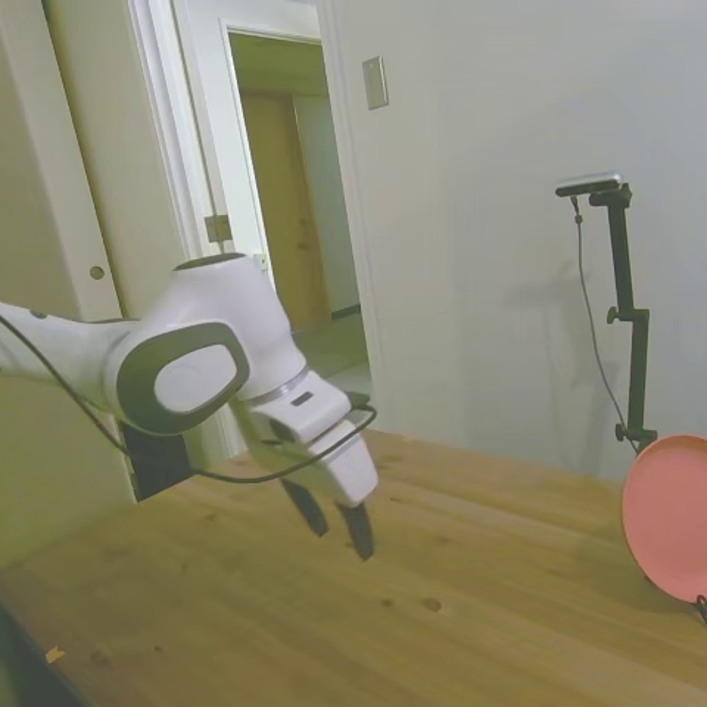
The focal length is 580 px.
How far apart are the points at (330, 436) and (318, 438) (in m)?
0.011
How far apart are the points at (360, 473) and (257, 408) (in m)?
0.115
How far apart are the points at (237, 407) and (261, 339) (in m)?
0.077
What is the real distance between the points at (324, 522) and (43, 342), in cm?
35.9
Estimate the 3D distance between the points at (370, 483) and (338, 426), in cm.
6.4
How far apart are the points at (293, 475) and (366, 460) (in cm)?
11.0
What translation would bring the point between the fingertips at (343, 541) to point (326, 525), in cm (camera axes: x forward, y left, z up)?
3.1, 2.4, 0.9
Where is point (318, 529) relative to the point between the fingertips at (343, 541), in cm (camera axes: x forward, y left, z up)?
2.4, 3.2, 0.6
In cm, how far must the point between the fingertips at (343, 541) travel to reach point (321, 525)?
4.1
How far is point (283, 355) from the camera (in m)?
0.551
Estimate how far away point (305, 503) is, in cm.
67.4
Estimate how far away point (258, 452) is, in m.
0.664
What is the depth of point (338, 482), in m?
0.538
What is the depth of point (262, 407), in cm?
54.7
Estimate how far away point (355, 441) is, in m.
0.545
